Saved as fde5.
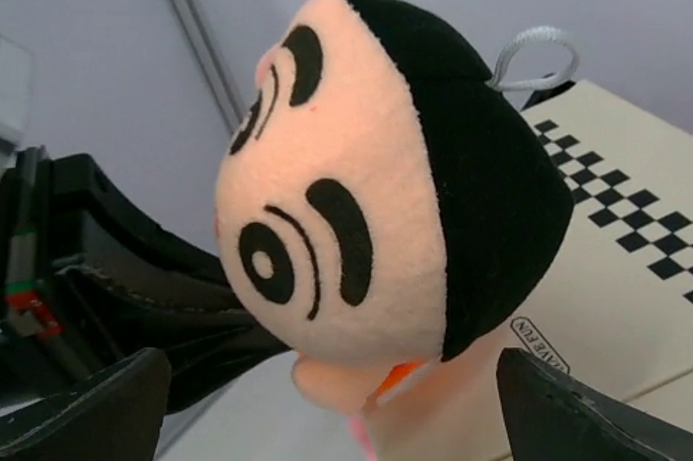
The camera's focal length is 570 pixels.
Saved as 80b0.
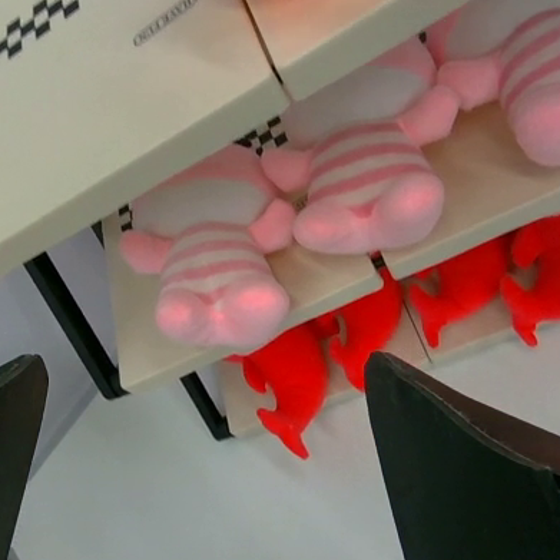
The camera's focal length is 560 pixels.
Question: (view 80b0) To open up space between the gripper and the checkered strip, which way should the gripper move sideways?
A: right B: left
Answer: A

